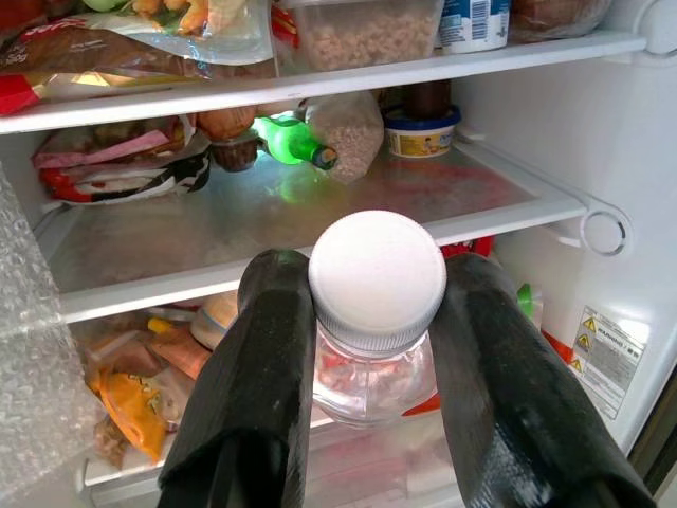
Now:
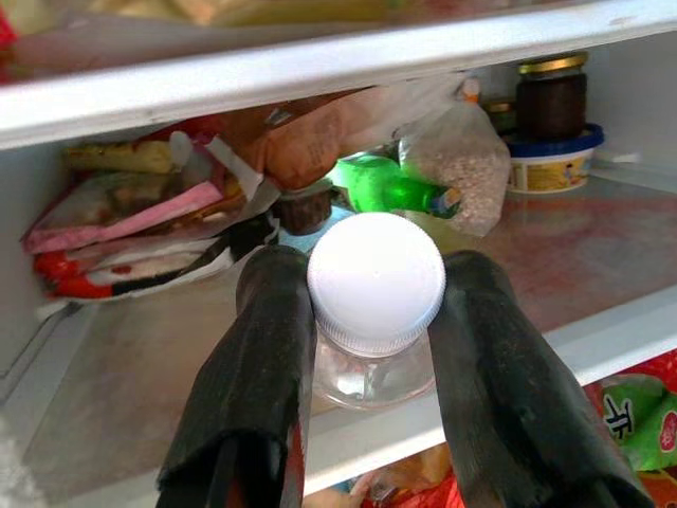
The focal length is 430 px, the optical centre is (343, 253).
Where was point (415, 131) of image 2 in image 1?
[317, 103]
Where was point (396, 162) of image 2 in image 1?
[304, 124]
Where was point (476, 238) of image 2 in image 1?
[343, 185]
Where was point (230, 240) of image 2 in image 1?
[173, 171]
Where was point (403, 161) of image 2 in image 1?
[307, 124]
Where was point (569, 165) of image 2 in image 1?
[428, 139]
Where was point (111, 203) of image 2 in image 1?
[93, 137]
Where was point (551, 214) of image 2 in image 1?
[401, 173]
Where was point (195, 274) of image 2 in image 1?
[149, 192]
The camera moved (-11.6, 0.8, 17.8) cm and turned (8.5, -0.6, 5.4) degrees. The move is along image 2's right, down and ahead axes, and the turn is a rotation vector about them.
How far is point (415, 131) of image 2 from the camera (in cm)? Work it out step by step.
In image 1: (317, 103)
Lens distortion: small
With the camera's turn undone = (317, 103) rotated by (-8.5, 0.6, -5.4) degrees = (312, 174)
Disparity in x = 312 − 415 = -103 px
Pixels from centre = 312 − 343 = -31 px
Depth = (focal length × move right − pixels from centre × move ahead) / disparity = (430 × (-11.6) − (-31) × 17.8) / (-103) = (-4988 − (-551.8)) / (-103) = -4436.2 / (-103) = 43.1 cm
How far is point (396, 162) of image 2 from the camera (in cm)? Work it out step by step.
In image 1: (304, 124)
Lens distortion: small
With the camera's turn undone = (304, 124) rotated by (-8.5, 0.6, -5.4) degrees = (301, 195)
Disparity in x = 301 − 396 = -95 px
Pixels from centre = 301 − 343 = -42 px
Depth = (focal length × move right − pixels from centre × move ahead) / disparity = (430 × (-11.6) − (-42) × 17.8) / (-95) = (-4988 − (-747.6)) / (-95) = -4240.4 / (-95) = 44.6 cm
